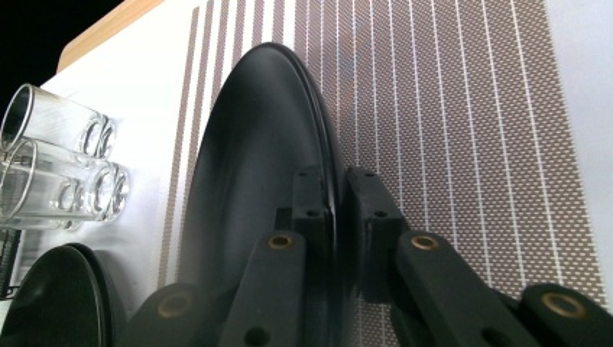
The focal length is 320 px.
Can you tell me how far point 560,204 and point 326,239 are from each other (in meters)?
0.12

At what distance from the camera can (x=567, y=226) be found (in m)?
0.13

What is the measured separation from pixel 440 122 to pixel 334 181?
9.9cm

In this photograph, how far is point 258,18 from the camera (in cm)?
27.3

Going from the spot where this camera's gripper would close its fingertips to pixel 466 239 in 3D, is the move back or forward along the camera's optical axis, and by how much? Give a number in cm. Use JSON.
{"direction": "forward", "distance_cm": 3.8}

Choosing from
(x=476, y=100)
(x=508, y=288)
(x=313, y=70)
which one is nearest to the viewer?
(x=508, y=288)

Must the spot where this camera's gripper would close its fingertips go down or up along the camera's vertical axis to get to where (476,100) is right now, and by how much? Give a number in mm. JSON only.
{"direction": "up", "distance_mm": 44}

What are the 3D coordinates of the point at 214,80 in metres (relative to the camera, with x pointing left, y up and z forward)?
(0.083, 0.084, 0.286)

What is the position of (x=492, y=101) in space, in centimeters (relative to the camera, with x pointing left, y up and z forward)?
(-9.4, 3.5, 15.7)

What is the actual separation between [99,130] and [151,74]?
0.316 ft

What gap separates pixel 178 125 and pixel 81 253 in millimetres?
147

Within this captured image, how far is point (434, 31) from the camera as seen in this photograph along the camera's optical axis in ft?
0.60

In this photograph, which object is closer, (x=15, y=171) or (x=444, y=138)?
(x=444, y=138)

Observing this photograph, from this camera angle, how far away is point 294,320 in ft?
0.17

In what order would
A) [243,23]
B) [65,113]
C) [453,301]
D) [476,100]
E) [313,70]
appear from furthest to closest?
[65,113], [243,23], [313,70], [476,100], [453,301]

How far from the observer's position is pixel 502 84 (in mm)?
156

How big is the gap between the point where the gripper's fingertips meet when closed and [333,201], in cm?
1.9

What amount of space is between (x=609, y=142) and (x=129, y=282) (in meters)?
0.35

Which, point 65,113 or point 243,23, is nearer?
point 243,23

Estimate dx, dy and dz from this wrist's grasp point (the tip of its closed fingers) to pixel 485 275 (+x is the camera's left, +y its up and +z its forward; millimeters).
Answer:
(-73, -41, 30)

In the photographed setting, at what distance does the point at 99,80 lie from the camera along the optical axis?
433 mm

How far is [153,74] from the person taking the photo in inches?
13.83

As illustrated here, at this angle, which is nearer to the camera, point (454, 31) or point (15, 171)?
point (454, 31)

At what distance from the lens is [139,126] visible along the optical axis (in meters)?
0.34

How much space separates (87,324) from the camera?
28.0cm

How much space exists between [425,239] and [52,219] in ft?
1.14

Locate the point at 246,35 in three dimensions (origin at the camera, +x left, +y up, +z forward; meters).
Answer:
(0.052, 0.121, 0.276)
